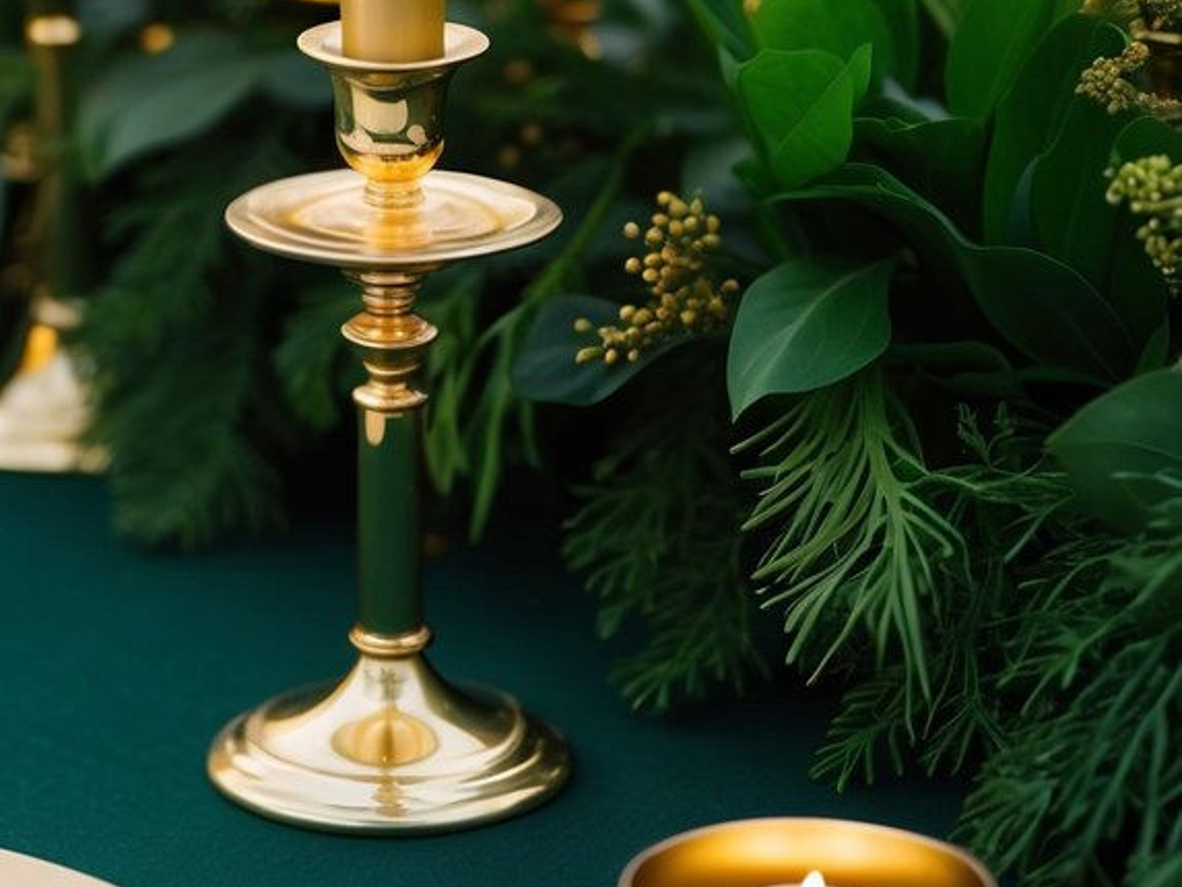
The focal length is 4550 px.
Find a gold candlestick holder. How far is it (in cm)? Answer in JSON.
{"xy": [390, 677], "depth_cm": 100.8}
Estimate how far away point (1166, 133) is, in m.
0.96
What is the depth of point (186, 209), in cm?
117.8
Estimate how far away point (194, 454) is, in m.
1.15
